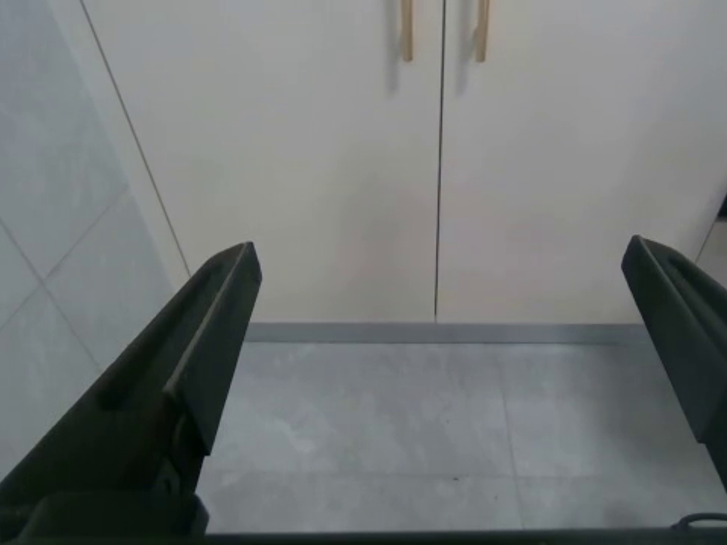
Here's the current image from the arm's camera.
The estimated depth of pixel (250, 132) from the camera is 0.668 m.
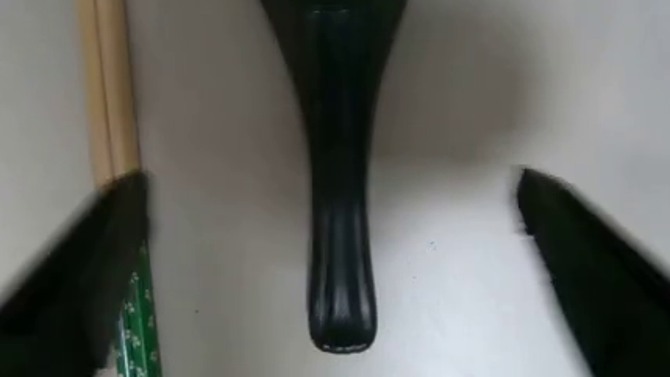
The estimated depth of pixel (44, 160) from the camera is 0.164 m.
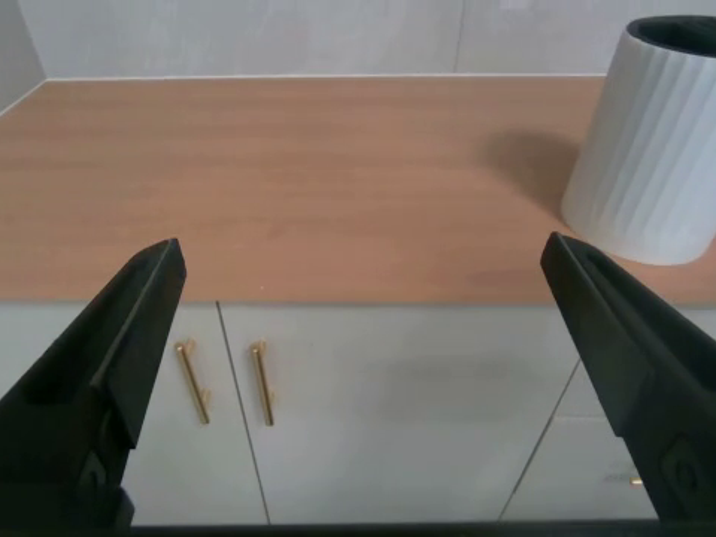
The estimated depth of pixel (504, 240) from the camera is 0.525 m.
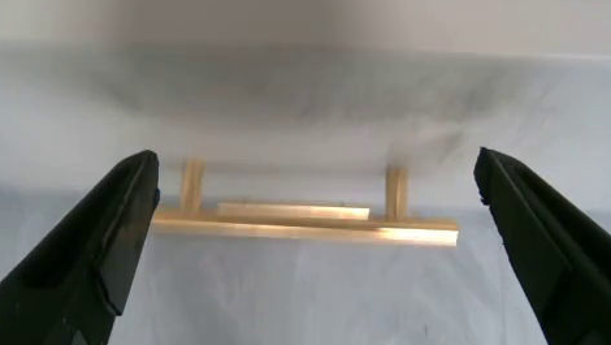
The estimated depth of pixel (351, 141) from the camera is 0.168 m.
